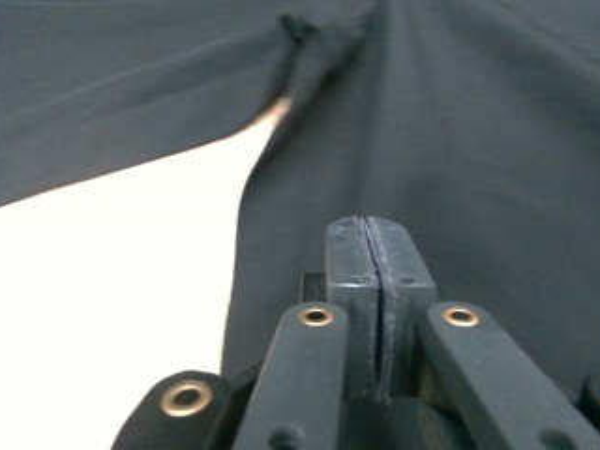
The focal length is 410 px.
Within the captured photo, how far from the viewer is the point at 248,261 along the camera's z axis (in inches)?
6.32

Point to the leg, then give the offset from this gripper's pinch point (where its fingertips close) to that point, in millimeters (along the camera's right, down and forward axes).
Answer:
(539, 141), offset (90, -44, 62)

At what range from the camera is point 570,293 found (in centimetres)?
13.8

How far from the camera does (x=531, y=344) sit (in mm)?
126

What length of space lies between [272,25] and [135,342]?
0.172m

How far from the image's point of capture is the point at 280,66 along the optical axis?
207mm

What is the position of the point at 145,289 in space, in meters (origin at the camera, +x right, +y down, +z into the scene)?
(-0.059, 0.025, 0.161)

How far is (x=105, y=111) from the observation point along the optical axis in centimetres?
20.1

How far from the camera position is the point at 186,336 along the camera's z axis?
152 millimetres

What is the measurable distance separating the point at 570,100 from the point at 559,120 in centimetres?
1.4

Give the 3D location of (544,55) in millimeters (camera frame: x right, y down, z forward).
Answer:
(123, -85, 196)

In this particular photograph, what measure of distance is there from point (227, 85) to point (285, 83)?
2.8 cm

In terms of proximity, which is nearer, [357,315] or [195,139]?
[357,315]

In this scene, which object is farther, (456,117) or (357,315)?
(456,117)

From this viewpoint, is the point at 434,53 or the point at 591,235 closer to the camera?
the point at 591,235

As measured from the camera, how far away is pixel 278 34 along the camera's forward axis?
0.713 ft

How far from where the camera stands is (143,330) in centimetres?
15.3
